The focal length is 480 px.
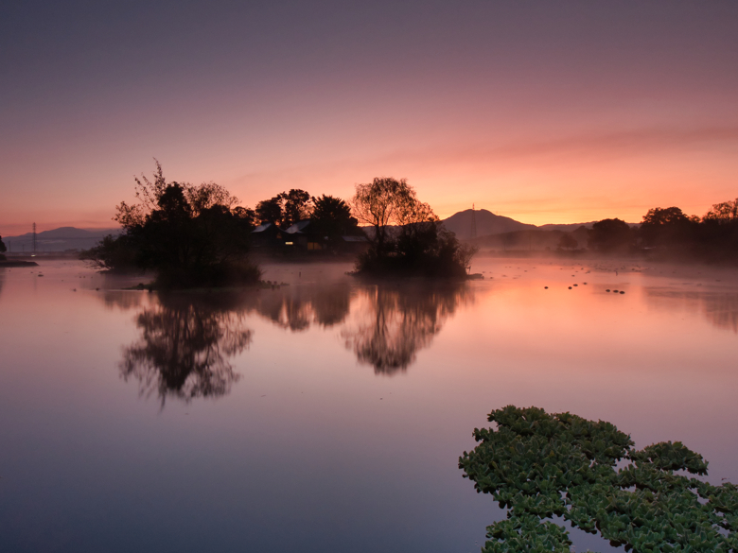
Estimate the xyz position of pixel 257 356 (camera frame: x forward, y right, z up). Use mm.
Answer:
(11377, -2674, -1916)

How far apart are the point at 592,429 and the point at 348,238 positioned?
70484 mm

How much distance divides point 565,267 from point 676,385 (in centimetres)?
5341

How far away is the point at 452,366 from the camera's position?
10822 mm

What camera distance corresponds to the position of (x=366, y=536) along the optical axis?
4358 millimetres

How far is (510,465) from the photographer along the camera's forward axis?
578 centimetres

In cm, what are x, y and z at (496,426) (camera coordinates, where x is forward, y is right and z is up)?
(718, 181, -217)

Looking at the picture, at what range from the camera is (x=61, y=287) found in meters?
29.5

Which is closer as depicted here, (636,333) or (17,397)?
(17,397)

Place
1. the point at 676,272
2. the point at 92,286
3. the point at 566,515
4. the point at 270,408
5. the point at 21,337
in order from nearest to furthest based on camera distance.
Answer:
the point at 566,515 → the point at 270,408 → the point at 21,337 → the point at 92,286 → the point at 676,272

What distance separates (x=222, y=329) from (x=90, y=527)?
35.6 ft

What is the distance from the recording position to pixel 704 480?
18.3 feet

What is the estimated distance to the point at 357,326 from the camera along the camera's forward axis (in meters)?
15.8

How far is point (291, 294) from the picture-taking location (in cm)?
2577

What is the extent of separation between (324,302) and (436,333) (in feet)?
27.2

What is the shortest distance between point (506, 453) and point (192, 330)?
1122 centimetres

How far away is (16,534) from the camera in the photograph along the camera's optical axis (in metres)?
4.12

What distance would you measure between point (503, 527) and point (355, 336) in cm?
963

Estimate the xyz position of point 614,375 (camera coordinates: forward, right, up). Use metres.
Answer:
(10.23, 4.92, -2.01)

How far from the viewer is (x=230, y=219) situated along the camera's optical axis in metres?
30.7

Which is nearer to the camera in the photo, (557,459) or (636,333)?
(557,459)

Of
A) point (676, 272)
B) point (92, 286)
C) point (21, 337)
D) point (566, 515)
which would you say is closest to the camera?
point (566, 515)

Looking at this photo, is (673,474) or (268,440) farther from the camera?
(268,440)
